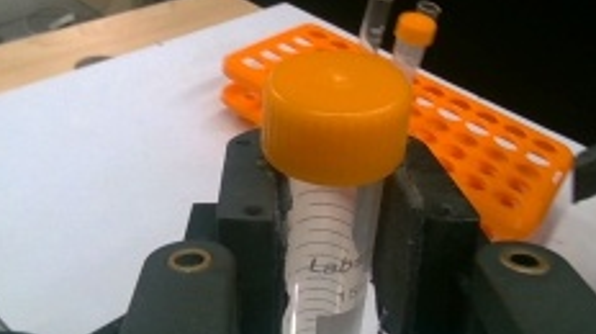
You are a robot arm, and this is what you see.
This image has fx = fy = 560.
<question>Find an orange cap. Give the pixel, then the depth in cm. Answer n/a if you can't see it.</question>
<answer>(335,134), 9cm</answer>
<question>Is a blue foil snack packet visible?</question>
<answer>no</answer>
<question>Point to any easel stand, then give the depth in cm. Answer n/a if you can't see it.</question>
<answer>n/a</answer>
